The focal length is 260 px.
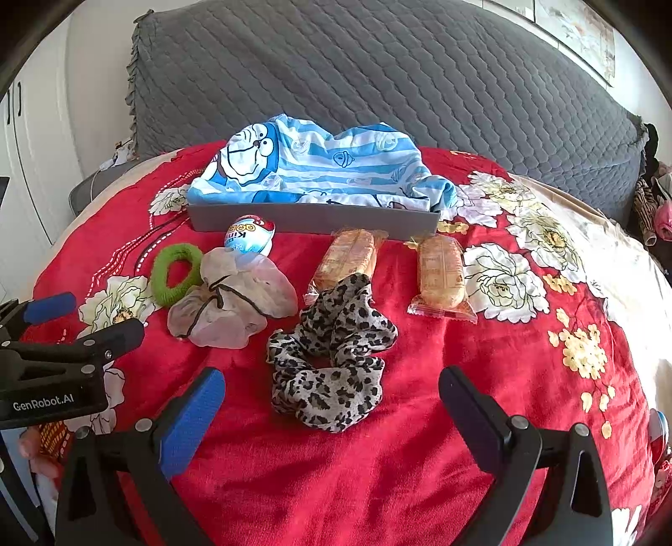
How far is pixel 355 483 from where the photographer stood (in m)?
0.12

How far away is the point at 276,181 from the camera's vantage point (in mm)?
343

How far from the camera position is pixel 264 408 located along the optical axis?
0.15 meters

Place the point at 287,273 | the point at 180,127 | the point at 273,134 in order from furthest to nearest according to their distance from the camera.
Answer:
the point at 180,127 → the point at 273,134 → the point at 287,273

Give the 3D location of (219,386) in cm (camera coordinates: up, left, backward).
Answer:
(-4.1, 5.0, -10.0)

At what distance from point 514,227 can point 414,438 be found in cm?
30.9

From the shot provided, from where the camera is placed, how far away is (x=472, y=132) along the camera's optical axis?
548 millimetres

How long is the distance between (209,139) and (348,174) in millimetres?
511

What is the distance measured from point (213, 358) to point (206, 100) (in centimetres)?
74.6

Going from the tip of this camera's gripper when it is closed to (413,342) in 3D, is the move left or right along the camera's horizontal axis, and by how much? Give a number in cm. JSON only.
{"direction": "right", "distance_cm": 5.7}

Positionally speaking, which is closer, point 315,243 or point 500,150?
point 315,243

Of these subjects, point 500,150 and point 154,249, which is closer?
point 154,249

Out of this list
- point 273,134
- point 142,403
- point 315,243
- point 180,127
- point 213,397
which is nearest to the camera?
point 213,397

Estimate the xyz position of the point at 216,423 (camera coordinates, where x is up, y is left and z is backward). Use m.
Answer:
(-0.083, 0.075, -0.136)

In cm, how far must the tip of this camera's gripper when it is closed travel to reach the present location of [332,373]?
1.4

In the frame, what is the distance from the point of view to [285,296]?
18.7cm

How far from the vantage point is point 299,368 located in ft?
0.51

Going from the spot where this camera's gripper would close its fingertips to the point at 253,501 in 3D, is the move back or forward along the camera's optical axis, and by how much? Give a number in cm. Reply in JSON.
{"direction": "back", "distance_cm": 2.9}

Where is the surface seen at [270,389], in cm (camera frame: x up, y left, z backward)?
(-6.3, 4.2, -15.7)

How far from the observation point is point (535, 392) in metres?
0.14

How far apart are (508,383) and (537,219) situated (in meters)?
0.31

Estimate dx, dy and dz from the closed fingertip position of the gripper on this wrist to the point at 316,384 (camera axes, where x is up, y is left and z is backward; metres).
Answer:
(-0.012, 0.011, -0.002)

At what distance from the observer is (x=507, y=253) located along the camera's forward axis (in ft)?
0.79

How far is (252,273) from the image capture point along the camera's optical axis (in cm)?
18.7

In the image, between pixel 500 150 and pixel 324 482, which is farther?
pixel 500 150

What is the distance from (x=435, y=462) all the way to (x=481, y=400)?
0.08m

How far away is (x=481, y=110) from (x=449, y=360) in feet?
2.41
